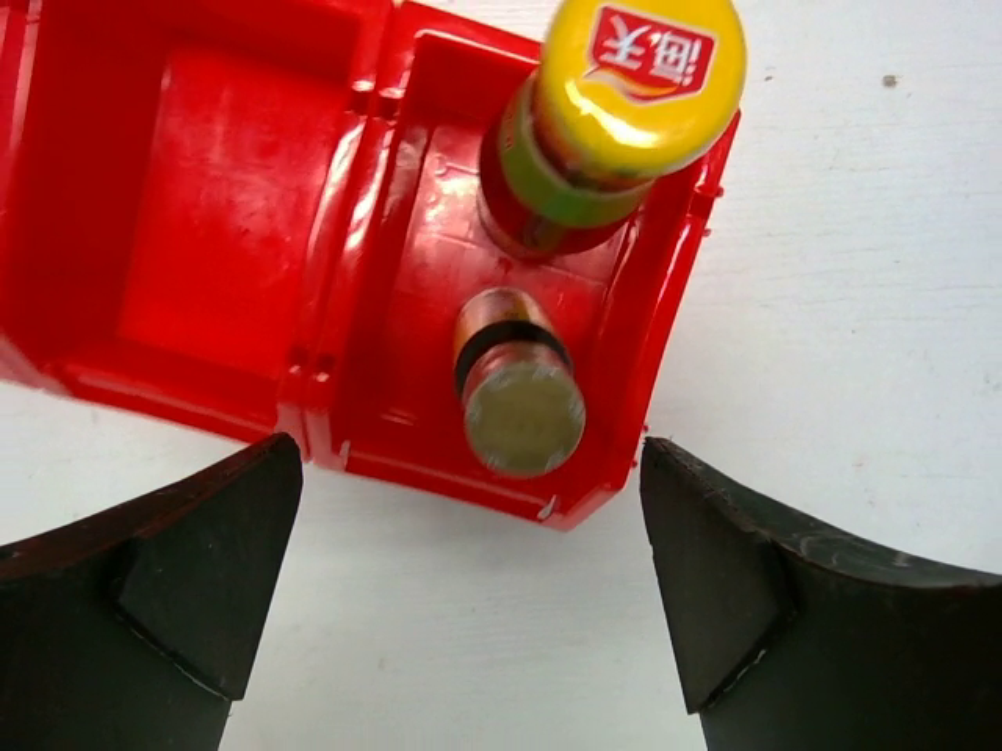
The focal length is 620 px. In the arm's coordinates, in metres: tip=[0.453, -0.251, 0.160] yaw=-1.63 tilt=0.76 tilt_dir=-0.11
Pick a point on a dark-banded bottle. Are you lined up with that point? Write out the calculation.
Dark-banded bottle: at (520, 410)
Where the gripper would land if lowered straight down: (467, 450)
Offset right in the image ≈ 0.012 m
Offset up in the image ≈ 0.011 m
Image right, in the arm's axes = (cos(yaw), sin(yaw)) = (cos(-1.63), sin(-1.63)) = (-0.059, -0.998)
Image up, in the arm's axes = (-sin(yaw), cos(yaw)) = (0.998, -0.059)
Move = offset right × image right + offset up × image up = 0.012 × (-0.059, -0.998) + 0.011 × (0.998, -0.059) = (0.010, -0.013) m
Target = tip + move = (0.453, -0.251) + (0.010, -0.013) = (0.463, -0.264) m
Length of the move = √(0.010² + (-0.013)²) = 0.016 m
Lined up (within 0.02 m)? 0.016 < 0.02, so yes
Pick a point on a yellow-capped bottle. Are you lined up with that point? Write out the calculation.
Yellow-capped bottle: at (639, 79)
Where the gripper would land if lowered straight down: (467, 450)
Offset right in the image ≈ 0.027 m
Offset up in the image ≈ 0.071 m
Image right, in the arm's axes = (cos(yaw), sin(yaw)) = (cos(-1.63), sin(-1.63)) = (-0.059, -0.998)
Image up, in the arm's axes = (-sin(yaw), cos(yaw)) = (0.998, -0.059)
Move = offset right × image right + offset up × image up = 0.027 × (-0.059, -0.998) + 0.071 × (0.998, -0.059) = (0.069, -0.031) m
Target = tip + move = (0.453, -0.251) + (0.069, -0.031) = (0.522, -0.282) m
Length of the move = √(0.069² + (-0.031)²) = 0.076 m
Lined up (within 0.02 m)? 0.076 ≥ 0.02, so no
